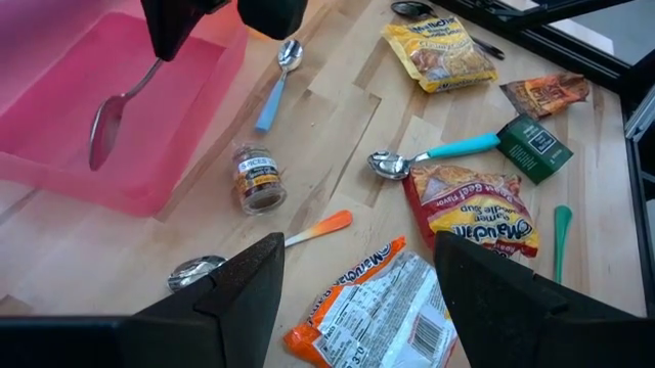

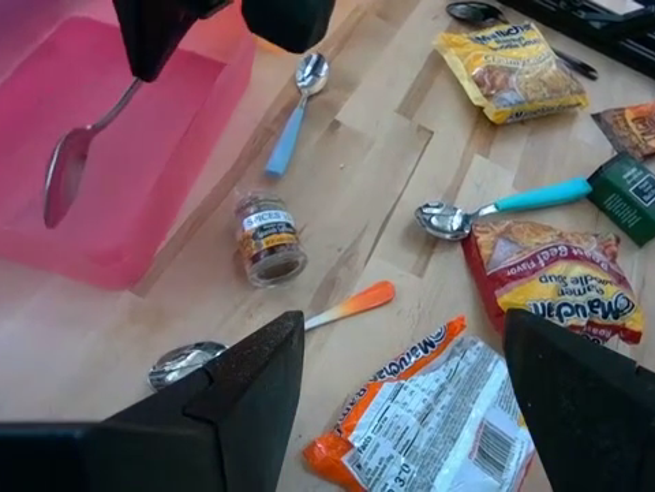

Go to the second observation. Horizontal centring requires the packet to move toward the left.
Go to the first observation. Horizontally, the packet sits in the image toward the right.
